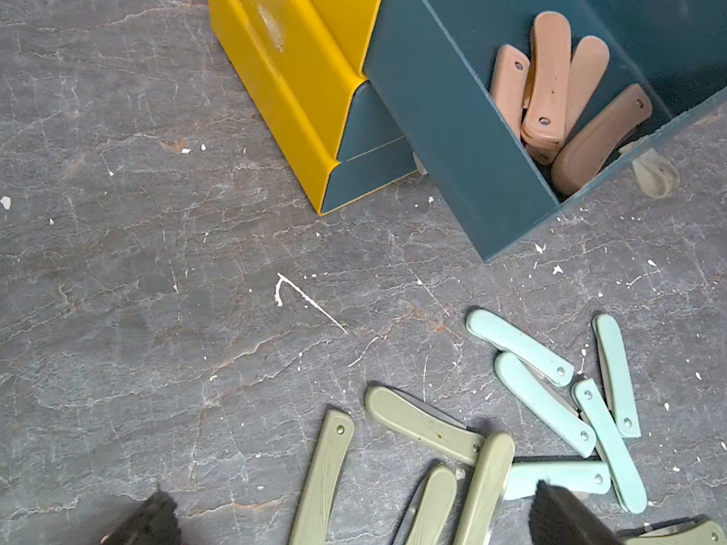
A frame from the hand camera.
Of the spot at column 45, row 272 and the spot at column 585, row 361, the more distant from the viewpoint is the spot at column 585, row 361.
Straight-line distance, the spot at column 297, row 143 to the spot at column 324, row 206: five centimetres.
Comparing the spot at column 218, row 40 with the spot at column 297, row 143, the nearer to the camera is the spot at column 297, row 143.
From the lens, the spot at column 324, row 206 is about thirty-six centimetres away.
From the lens, the spot at column 132, row 15 is about forty centimetres away.
